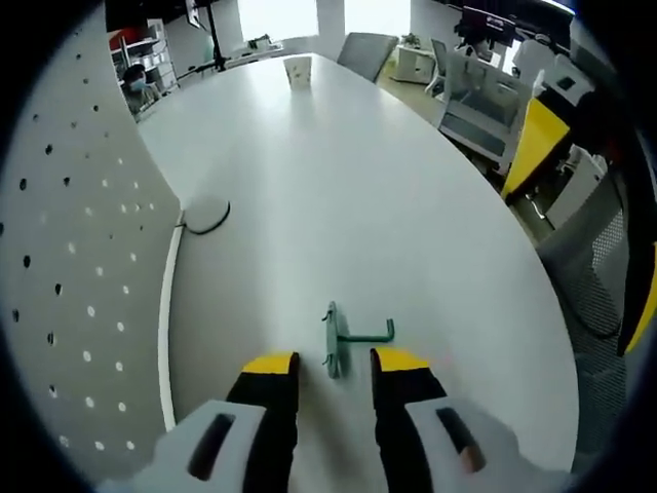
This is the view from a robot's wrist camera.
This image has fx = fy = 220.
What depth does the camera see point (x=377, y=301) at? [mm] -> 141 millimeters
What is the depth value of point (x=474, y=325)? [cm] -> 12.6 centimeters
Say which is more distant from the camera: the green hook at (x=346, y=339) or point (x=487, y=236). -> point (x=487, y=236)
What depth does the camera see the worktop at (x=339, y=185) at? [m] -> 0.203 meters
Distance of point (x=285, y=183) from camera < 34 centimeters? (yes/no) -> yes
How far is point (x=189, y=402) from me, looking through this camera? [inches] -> 3.9 inches
